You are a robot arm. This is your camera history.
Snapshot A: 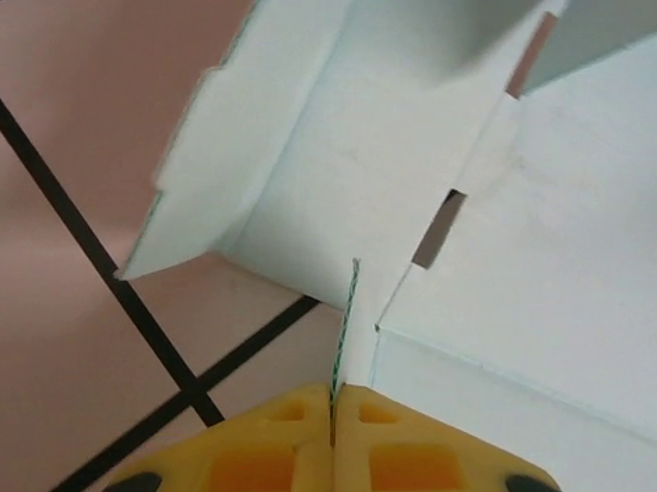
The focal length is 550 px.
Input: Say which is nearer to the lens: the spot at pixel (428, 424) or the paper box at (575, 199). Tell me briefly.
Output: Should be the spot at pixel (428, 424).
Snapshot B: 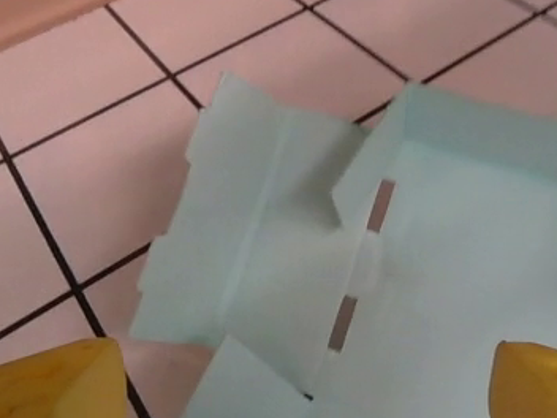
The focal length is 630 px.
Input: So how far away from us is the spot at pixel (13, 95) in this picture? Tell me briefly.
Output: Looks like 0.367 metres.
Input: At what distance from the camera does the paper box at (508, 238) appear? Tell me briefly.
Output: Depth: 0.236 metres.
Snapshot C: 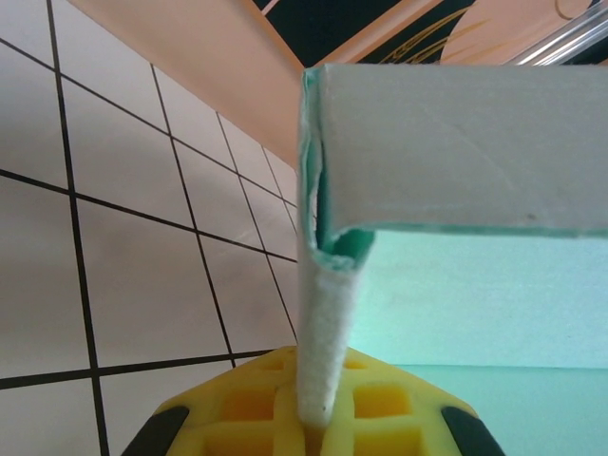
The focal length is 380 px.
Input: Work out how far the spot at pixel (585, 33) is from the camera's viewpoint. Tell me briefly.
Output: The depth is 0.568 metres.
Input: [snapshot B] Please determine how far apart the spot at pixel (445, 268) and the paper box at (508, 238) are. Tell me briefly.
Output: They're about 0.026 metres apart.
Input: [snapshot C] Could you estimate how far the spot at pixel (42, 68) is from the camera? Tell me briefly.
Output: It's roughly 0.238 metres from the lens.
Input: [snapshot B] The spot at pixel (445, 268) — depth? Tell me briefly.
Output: It's 0.241 metres away.
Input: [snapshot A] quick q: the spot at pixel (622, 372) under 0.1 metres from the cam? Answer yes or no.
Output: no
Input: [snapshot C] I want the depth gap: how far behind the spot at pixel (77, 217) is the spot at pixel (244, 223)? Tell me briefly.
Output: Approximately 0.168 metres.
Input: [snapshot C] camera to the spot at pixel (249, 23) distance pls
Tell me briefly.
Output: Maybe 0.412 metres.
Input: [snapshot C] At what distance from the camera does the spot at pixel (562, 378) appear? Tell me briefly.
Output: Its depth is about 0.125 metres.
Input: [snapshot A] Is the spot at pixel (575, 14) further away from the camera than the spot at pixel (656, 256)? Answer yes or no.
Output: no
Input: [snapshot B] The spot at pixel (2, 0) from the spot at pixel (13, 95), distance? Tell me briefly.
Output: Just about 0.088 metres.
